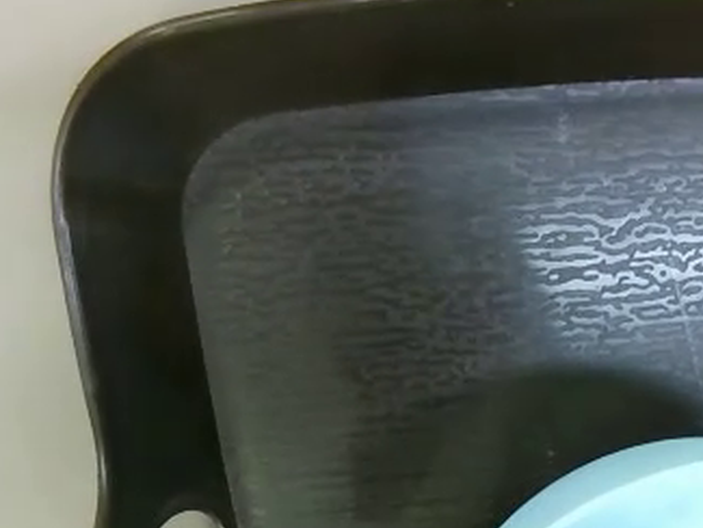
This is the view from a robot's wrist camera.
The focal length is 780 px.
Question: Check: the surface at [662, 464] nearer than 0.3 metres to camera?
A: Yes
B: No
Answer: A

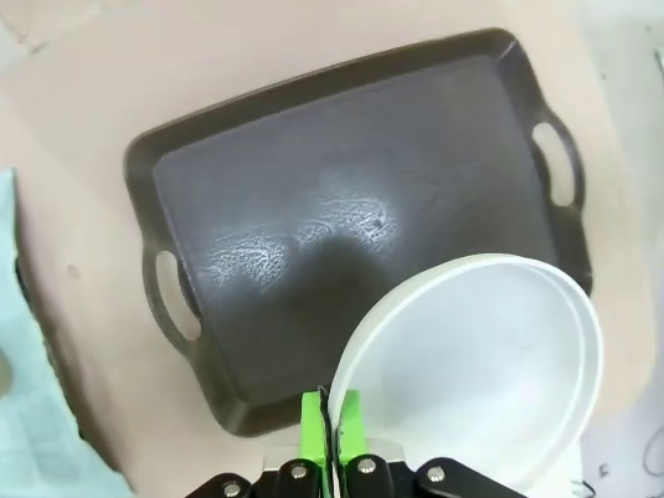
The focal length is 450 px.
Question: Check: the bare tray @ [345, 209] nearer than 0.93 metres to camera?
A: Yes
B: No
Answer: A

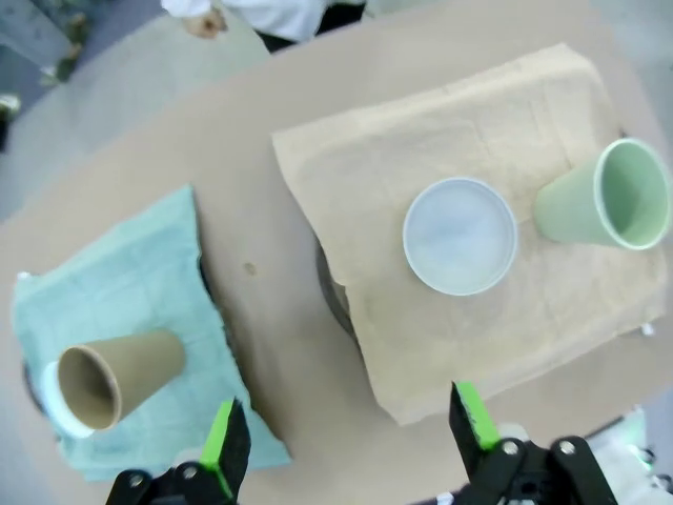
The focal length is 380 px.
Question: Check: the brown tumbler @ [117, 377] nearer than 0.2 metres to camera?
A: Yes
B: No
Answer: B

